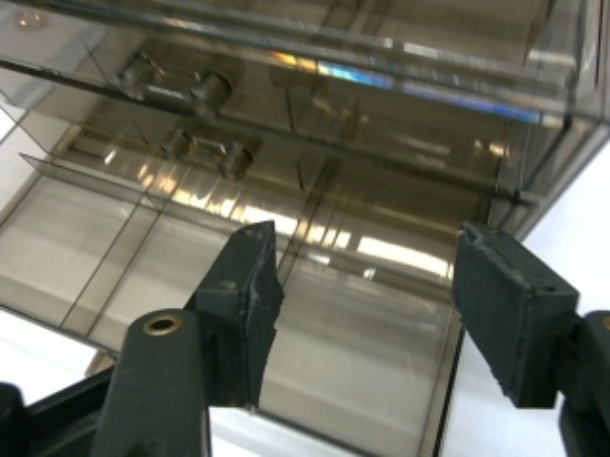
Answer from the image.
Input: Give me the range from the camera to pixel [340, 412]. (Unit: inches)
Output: 6.3 inches.
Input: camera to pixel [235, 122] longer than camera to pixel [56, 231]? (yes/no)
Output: No.
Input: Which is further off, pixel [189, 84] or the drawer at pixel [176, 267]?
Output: The drawer at pixel [176, 267].
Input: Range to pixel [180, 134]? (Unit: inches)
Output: 6.2 inches.
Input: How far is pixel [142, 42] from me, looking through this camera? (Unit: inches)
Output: 5.0 inches.
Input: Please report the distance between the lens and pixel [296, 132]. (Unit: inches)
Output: 5.3 inches.
